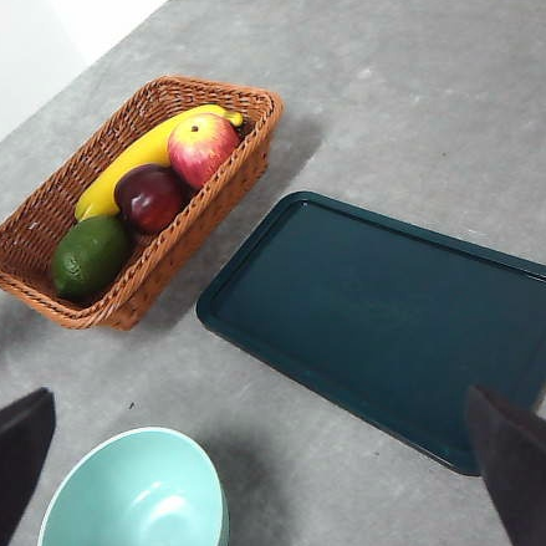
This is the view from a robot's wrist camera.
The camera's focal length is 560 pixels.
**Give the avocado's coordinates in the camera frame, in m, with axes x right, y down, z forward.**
(-0.149, -0.011, 0.492)

